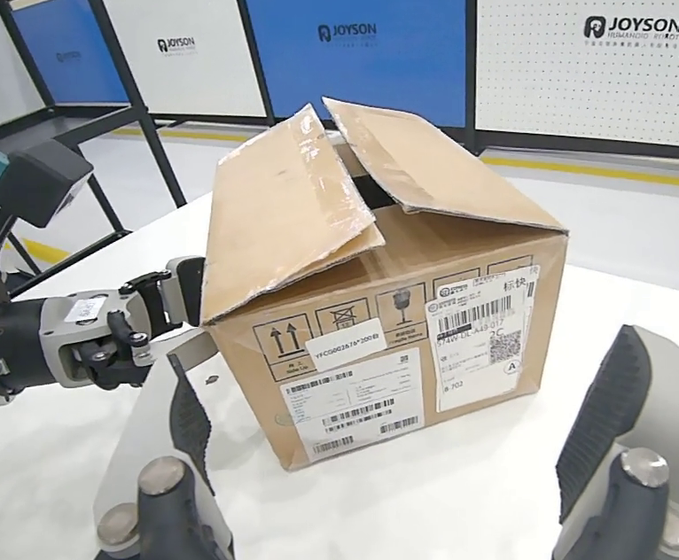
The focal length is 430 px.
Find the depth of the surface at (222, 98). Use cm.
321.6 cm.

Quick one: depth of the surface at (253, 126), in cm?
323.1 cm.

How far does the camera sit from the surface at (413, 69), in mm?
2442 mm.

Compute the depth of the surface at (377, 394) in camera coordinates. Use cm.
32.5 cm.

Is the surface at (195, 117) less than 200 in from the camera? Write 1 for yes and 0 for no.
1

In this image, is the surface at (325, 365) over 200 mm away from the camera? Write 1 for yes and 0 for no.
1

